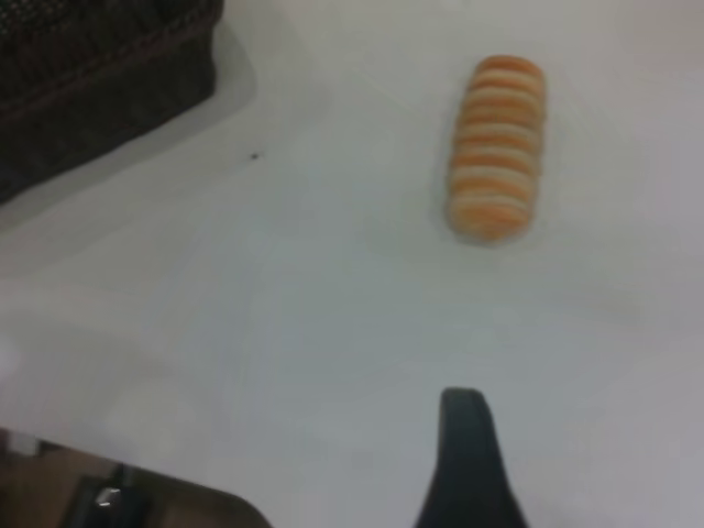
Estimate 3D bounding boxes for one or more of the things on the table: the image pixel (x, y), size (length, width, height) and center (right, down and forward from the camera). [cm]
orange striped bread: [495, 165]; [13.6, 5.9, 4.5]; [10.4, -8.0, 48.7] cm

